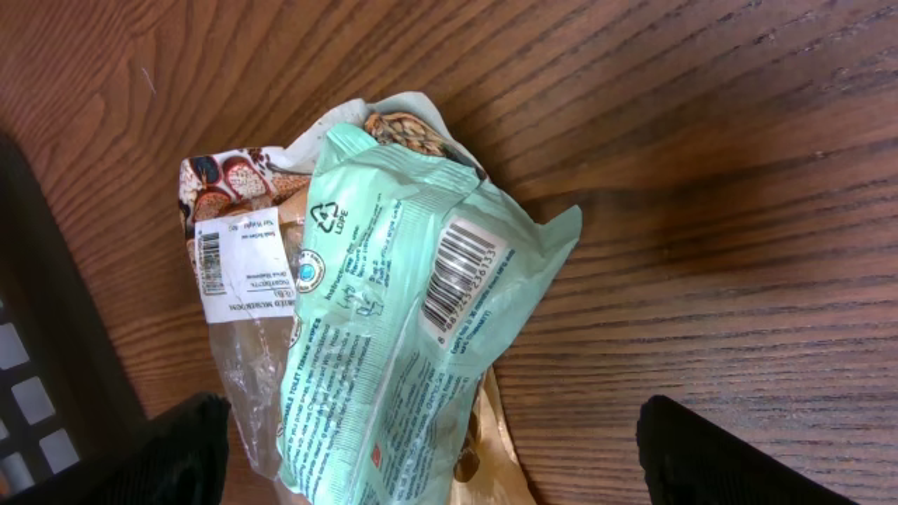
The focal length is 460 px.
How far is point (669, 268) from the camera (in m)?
0.122
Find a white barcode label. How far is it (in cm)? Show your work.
Location: (472, 247)
Edges: (424, 326), (481, 228)
Span in the image = √((481 - 424)² + (326 - 228)²) = 113 px
Actual span ≈ 2.8 cm
Distance from the camera = focal length · actual span / span in the image = 460 · 2.8 / 113 = 11.4 cm
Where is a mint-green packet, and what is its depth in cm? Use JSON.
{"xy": [431, 261], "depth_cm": 11.5}
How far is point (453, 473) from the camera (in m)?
0.144
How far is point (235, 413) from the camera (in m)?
0.182
